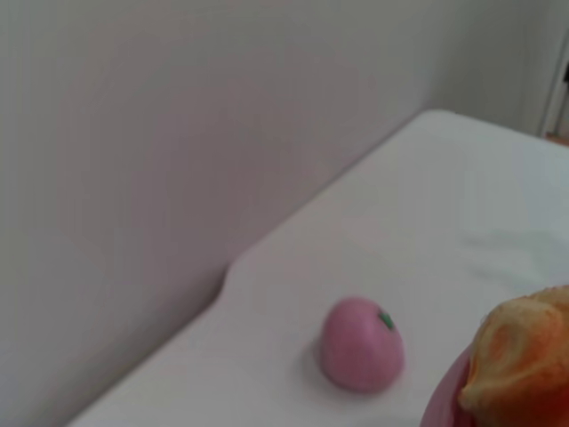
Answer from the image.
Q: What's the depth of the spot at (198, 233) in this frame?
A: 18.4 inches.
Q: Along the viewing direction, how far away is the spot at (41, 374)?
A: 15.1 inches.
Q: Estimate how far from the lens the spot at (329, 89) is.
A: 21.5 inches.
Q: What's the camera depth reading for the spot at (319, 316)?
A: 17.2 inches.
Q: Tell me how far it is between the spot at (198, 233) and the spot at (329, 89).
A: 8.0 inches.
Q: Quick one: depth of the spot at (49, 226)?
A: 13.7 inches.
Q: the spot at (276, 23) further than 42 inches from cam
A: No.
